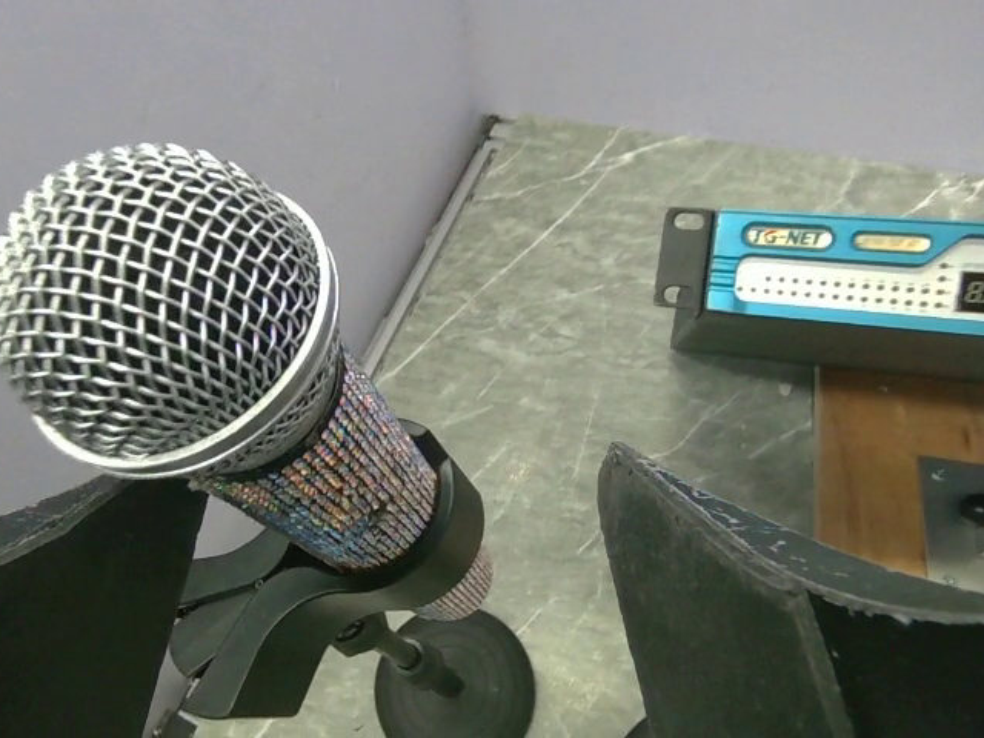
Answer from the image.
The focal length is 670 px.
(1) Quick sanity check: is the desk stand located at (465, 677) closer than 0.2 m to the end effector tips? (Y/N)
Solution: N
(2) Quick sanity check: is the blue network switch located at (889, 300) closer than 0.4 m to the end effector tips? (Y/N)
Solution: Y
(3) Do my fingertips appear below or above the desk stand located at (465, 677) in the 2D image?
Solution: above
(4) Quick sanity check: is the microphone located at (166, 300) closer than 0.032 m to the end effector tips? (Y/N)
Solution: N
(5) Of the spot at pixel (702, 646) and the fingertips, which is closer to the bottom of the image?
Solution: the spot at pixel (702, 646)
